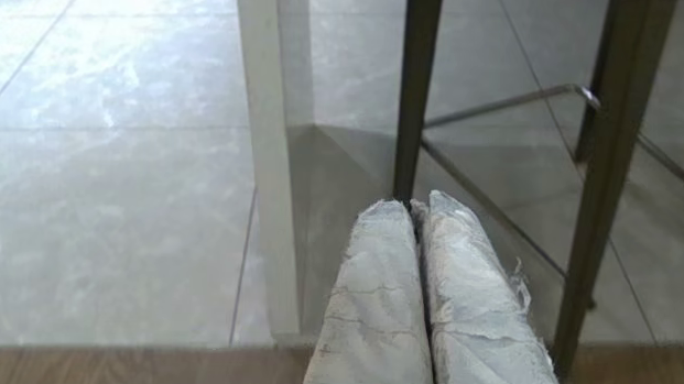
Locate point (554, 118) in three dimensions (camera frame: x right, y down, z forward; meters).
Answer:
(0.451, -0.155, 1.539)

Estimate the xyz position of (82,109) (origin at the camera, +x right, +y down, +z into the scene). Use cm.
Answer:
(-56.7, -17.7, 158.6)

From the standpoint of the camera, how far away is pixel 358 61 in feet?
5.822

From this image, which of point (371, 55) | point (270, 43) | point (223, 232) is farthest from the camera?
point (371, 55)

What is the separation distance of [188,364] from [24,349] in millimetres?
240

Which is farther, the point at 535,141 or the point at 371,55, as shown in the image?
the point at 371,55

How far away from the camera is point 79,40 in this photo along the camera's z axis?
6.196ft

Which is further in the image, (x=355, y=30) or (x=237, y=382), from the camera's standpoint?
(x=355, y=30)

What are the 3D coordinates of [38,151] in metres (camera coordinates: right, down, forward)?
(-0.603, -0.079, 1.435)

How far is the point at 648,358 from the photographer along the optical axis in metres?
0.987

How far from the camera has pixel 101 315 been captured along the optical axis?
41.58 inches

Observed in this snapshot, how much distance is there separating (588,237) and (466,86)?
901mm

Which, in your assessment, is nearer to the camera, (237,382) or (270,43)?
(270,43)

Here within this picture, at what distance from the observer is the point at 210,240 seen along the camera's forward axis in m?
1.203

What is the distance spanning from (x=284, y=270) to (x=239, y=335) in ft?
0.486

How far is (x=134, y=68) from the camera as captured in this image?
1753 millimetres

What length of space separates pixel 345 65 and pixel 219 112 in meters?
0.353

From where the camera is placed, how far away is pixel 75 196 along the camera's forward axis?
1.311m

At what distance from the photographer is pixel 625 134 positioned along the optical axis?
2.437 feet

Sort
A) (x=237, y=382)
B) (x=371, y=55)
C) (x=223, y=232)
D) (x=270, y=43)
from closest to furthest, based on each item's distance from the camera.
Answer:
(x=270, y=43) < (x=237, y=382) < (x=223, y=232) < (x=371, y=55)

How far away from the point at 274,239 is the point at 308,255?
249 mm

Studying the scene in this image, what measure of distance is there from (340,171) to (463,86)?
45.4cm

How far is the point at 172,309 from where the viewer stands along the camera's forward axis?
41.89 inches
